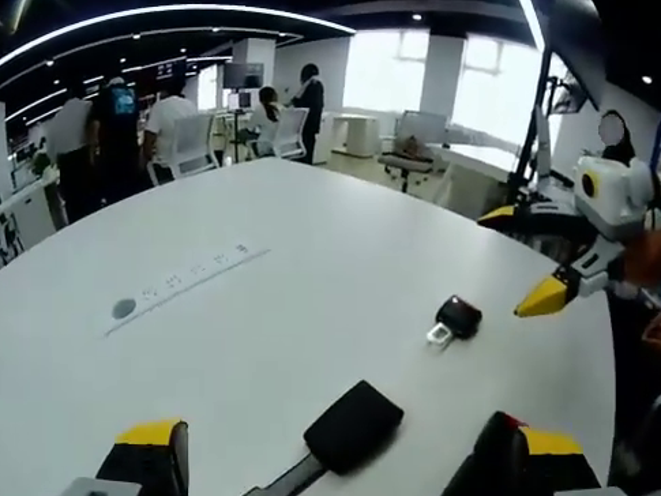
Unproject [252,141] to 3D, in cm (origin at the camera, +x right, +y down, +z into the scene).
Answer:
(-87.3, -122.9, 302.5)

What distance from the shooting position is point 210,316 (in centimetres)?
32.4

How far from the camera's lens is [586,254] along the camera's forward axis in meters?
0.183

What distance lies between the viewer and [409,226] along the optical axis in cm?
58.2

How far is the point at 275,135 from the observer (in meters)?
2.834

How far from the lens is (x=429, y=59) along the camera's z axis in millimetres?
3917

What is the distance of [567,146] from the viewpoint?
2873mm

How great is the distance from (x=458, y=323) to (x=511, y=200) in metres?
0.756

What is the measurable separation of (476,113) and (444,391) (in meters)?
4.711

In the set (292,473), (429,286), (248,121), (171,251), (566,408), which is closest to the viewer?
(292,473)

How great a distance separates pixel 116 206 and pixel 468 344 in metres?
0.912

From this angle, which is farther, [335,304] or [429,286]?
[429,286]

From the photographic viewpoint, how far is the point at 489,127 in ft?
12.066

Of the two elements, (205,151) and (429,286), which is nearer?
(429,286)

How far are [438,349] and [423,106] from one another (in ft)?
16.230

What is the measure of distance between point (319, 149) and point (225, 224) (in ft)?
12.861

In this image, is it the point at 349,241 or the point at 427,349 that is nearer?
the point at 427,349

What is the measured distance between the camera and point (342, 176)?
0.879 m

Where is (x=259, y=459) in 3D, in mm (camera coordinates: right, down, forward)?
(-61, 167, 180)

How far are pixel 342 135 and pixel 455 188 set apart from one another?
9.384 ft

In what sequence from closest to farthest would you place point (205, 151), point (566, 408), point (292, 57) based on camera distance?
point (566, 408)
point (205, 151)
point (292, 57)

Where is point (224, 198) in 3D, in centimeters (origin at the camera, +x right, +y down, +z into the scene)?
(-26.3, -13.0, 67.9)

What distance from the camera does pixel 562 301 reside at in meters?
0.171
